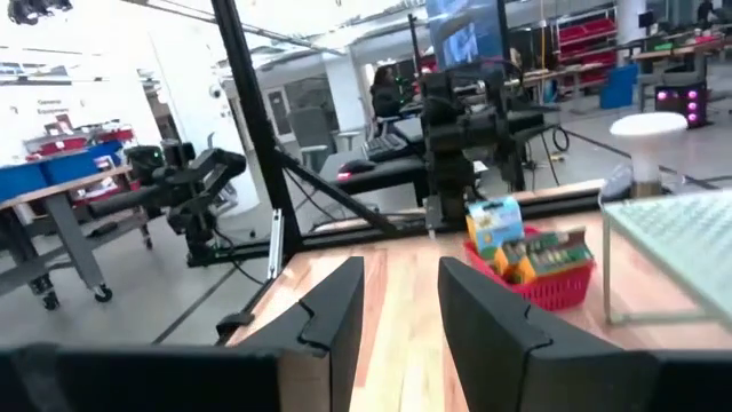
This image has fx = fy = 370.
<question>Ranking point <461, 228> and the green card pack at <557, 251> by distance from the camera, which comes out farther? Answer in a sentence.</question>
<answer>Point <461, 228> is the more distant one.</answer>
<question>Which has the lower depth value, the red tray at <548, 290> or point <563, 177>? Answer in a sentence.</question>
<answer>It looks like the red tray at <548, 290> is nearer.</answer>
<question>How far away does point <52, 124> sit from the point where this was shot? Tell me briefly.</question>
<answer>399 cm.</answer>
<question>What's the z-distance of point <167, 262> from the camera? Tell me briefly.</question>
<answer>Maybe 363 cm.</answer>
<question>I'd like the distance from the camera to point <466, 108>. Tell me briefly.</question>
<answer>Estimated at 64 cm.</answer>
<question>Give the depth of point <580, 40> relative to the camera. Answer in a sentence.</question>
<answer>Point <580, 40> sits about 506 cm away.</answer>
